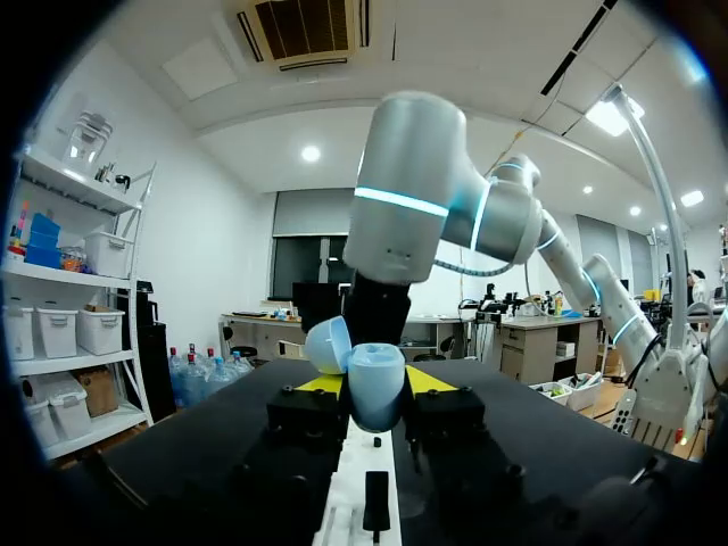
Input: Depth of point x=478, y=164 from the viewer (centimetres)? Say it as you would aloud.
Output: two hundred thirty-six centimetres
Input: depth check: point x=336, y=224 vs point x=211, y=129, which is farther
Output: point x=336, y=224
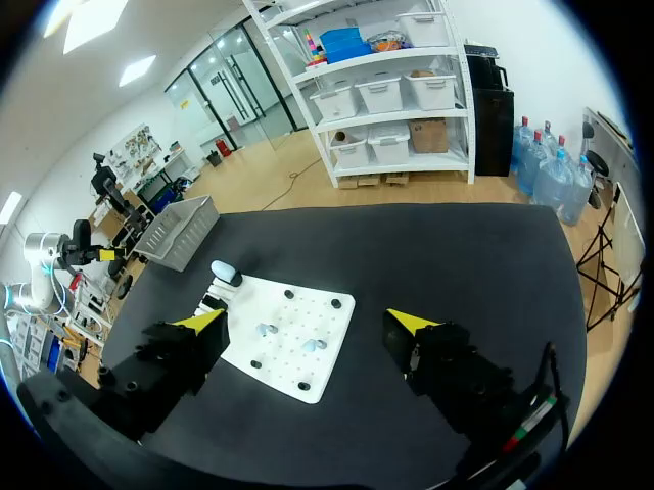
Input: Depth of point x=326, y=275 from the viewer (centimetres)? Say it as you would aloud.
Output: thirty-four centimetres
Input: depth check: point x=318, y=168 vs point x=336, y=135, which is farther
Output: point x=318, y=168
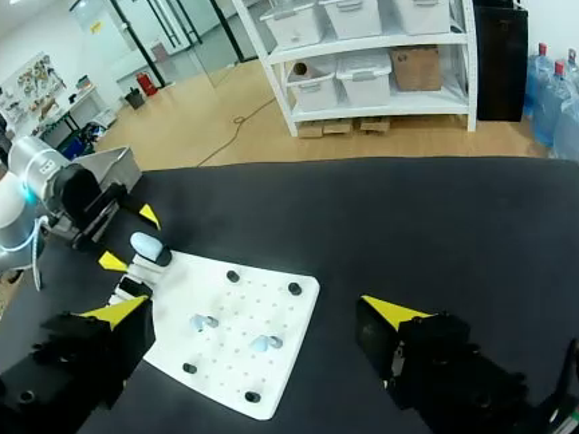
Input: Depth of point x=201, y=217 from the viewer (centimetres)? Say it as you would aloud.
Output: forty-three centimetres
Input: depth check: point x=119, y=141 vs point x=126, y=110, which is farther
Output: point x=126, y=110
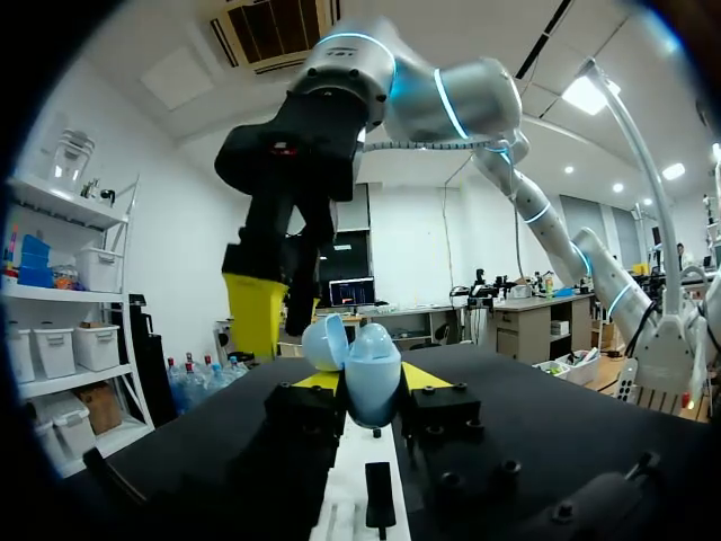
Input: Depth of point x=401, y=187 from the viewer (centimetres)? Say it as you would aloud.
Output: three hundred twenty-four centimetres
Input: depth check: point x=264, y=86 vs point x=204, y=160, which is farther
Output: point x=204, y=160
